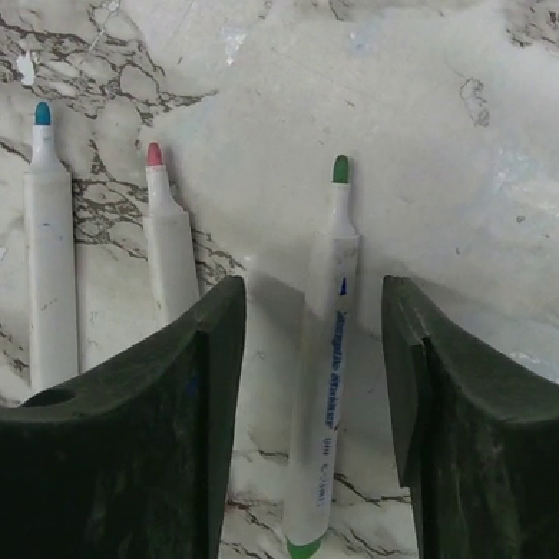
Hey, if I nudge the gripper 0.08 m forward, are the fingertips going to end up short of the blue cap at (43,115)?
no
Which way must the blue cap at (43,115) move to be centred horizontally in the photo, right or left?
right
